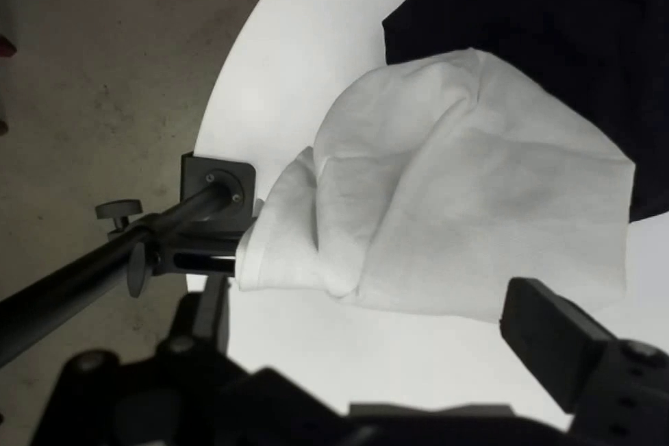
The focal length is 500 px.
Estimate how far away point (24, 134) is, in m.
1.568
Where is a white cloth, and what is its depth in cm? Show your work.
Pixel: (456, 190)
Endpoints: (288, 166), (629, 199)
Size in the image = √((629 - 288)² + (199 - 166)²) = 343 px
Actual size ≈ 20.8 cm
Distance from the camera = focal length · actual size / size in the image = 500 · 20.8 / 343 = 30.3 cm
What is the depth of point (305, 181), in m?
0.360
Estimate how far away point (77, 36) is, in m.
1.442
